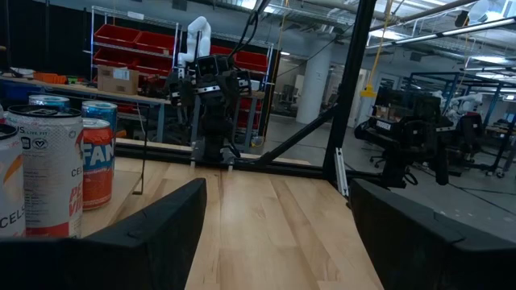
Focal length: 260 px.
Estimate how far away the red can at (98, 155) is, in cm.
37.4
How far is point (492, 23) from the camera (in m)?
4.101
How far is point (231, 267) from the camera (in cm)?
37.4
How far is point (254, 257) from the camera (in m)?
0.404
